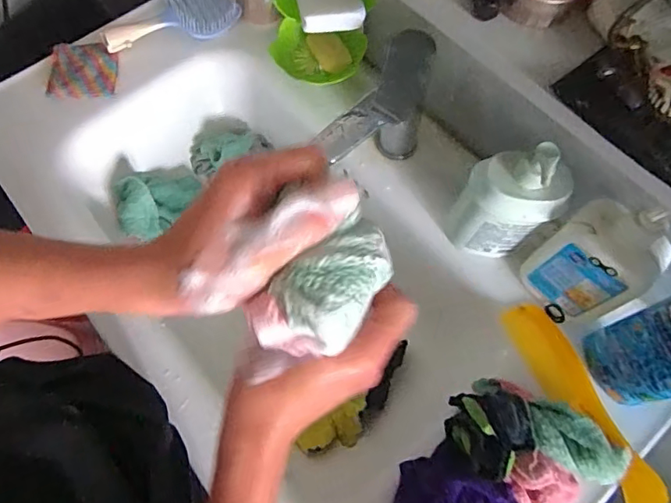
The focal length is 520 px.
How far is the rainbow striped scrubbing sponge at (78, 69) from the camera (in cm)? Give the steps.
Edges: (50, 69), (118, 69)
Real size: about 9.0 cm
Apparent size = 118 - 50 = 68 px
Distance from the camera = focal length * real size / apparent size = 520 * 9.0 / 68 = 68.8 cm
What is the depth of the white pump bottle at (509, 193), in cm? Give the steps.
Edges: (450, 239), (561, 153)
Real size: about 14.1 cm
Apparent size = sqrt((561 - 450)^2 + (239 - 153)^2) = 140 px
Distance from the camera = focal length * real size / apparent size = 520 * 14.1 / 140 = 52.4 cm
